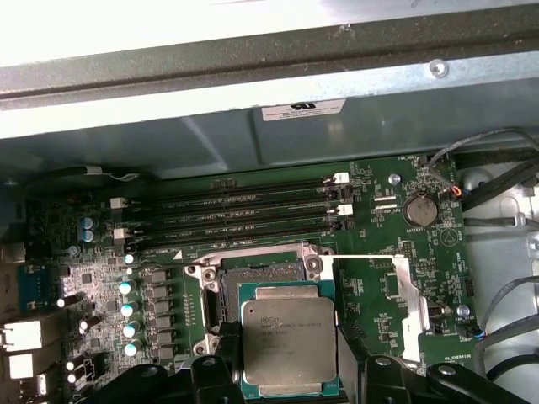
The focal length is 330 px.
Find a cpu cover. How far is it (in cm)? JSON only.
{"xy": [411, 290], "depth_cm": 17.7}
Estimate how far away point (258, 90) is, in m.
0.084
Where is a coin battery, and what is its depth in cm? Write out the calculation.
Location: (419, 210)
Opposite edges: (403, 210), (437, 210)
Size in pixels = 437 − 403 = 34 px
Physical size ≈ 2.2 cm
Depth = focal length × physical size ÷ size in pixels = 330 × 2.2 ÷ 34 = 21.4 cm
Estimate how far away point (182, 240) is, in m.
0.231
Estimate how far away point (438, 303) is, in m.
0.219
